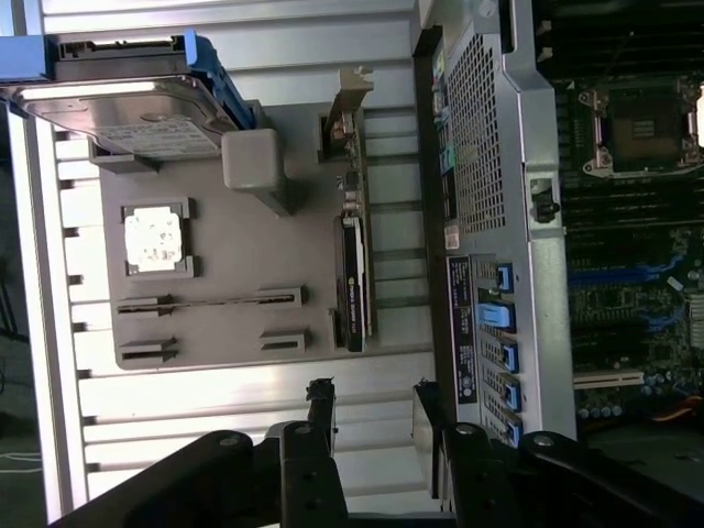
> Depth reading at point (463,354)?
about 13.7in
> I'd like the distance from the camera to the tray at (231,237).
about 13.9in
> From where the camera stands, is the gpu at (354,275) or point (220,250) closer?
the gpu at (354,275)
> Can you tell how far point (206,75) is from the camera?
about 8.3in
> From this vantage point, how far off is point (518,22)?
about 8.1in
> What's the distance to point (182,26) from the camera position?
about 14.0in
